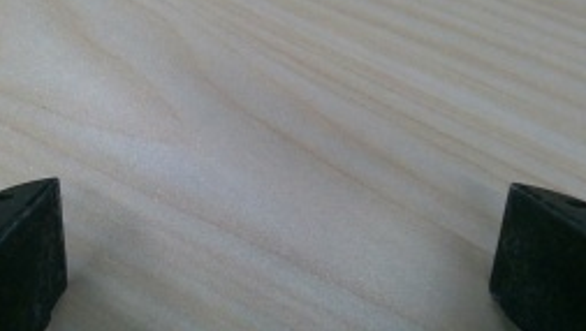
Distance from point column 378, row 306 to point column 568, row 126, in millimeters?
about 66 millimeters
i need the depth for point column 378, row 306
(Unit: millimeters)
about 102 millimeters
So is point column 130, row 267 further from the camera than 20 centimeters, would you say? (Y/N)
N
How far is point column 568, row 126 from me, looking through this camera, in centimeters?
about 12.8 centimeters
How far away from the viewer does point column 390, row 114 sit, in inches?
about 4.9 inches
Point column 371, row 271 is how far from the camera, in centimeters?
about 10.5 centimeters
